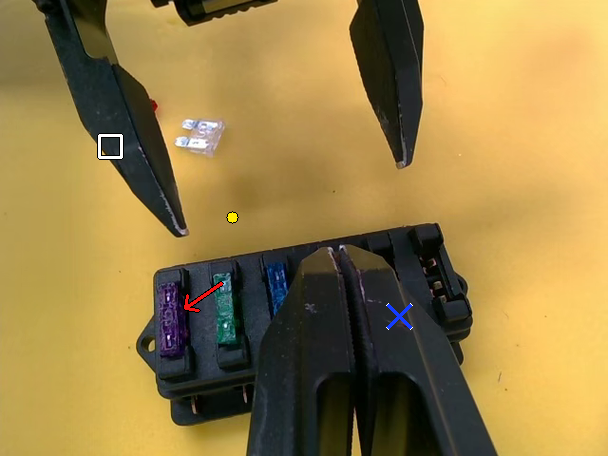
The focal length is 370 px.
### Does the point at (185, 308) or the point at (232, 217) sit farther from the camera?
the point at (232, 217)

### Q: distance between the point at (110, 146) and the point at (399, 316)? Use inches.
roughly 3.5 inches

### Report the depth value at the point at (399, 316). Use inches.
roughly 2.6 inches

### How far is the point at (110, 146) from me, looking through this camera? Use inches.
roughly 4.0 inches

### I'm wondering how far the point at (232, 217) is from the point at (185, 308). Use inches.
roughly 2.0 inches

